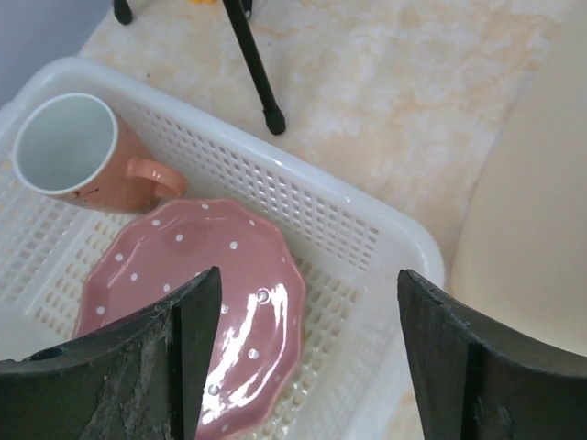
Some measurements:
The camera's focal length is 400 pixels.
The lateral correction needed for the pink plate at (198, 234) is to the left.
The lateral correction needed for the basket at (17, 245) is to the left.
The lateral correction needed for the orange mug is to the left.
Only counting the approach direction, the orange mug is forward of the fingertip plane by 0.165 m.
